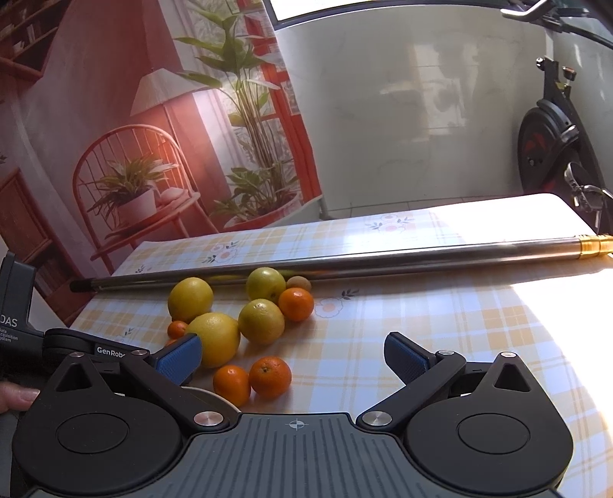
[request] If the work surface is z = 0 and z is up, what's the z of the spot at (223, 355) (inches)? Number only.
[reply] 1
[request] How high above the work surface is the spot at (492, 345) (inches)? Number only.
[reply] 0
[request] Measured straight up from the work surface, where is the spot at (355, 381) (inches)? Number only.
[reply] 0
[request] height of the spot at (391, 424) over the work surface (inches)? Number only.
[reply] 6
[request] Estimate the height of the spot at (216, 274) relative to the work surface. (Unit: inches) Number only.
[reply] 1
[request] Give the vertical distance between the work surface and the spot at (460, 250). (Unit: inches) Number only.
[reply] 1
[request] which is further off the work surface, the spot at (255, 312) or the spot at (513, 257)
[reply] spot at (255, 312)
